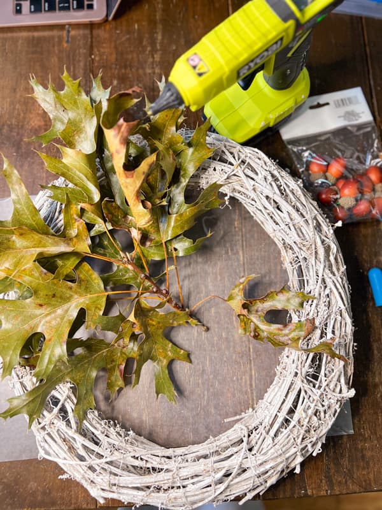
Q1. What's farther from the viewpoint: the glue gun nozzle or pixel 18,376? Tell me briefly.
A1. That would be pixel 18,376.

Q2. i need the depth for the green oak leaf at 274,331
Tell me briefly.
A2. Close to 29.3 in.

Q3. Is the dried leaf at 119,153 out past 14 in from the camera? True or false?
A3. True

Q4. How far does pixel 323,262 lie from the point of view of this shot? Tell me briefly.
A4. It's roughly 30.9 in from the lens.

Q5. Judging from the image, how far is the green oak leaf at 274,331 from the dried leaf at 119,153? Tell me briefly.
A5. ~9.3 in

